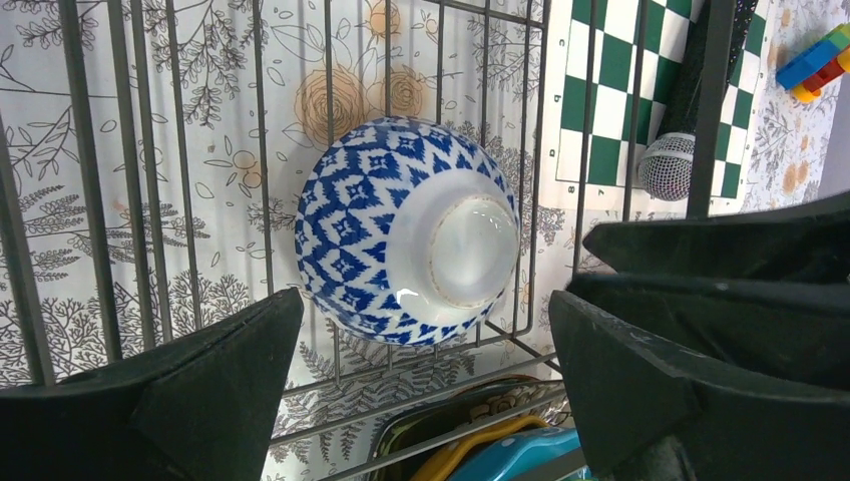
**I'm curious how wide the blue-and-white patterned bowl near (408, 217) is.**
97 millimetres.

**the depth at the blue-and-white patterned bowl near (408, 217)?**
167 millimetres.

